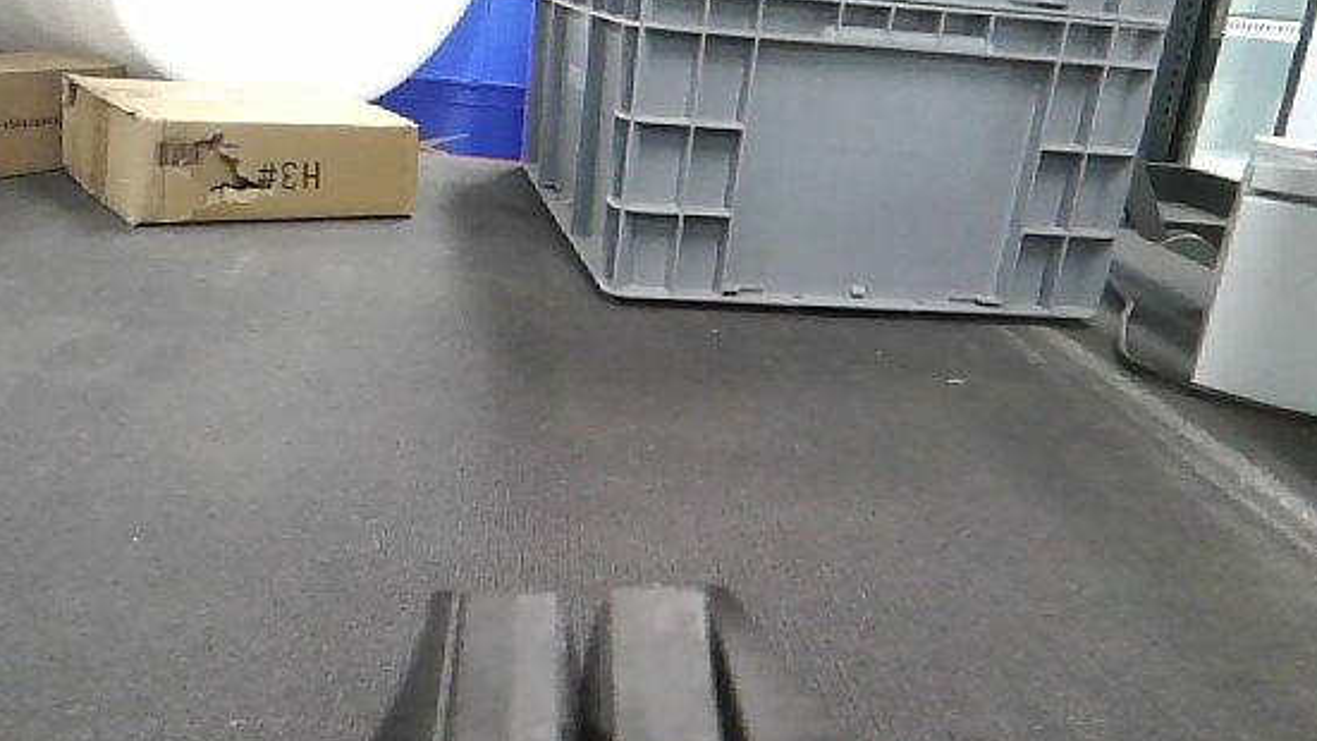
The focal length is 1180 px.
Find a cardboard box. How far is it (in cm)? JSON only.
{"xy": [168, 154], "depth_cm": 97.2}
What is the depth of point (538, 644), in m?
0.102
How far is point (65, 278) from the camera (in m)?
0.827
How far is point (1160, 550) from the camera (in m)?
0.570
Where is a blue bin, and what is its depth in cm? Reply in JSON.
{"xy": [464, 99], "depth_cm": 171.0}
